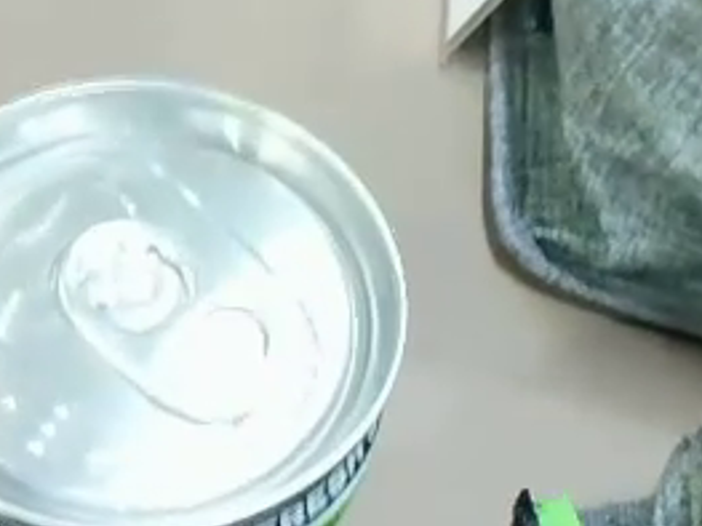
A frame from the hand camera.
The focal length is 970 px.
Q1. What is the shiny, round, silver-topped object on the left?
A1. It is a can, seen from above.

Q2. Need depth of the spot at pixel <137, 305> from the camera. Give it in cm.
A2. 9.0 cm.

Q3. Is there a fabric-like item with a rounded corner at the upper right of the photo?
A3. Yes, there is

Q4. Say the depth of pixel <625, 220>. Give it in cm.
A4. 25.2 cm.

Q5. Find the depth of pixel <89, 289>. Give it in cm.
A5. 8.9 cm.

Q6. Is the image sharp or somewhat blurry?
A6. Somewhat blurry

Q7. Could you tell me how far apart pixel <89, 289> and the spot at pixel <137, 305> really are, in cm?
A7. 0.5 cm.

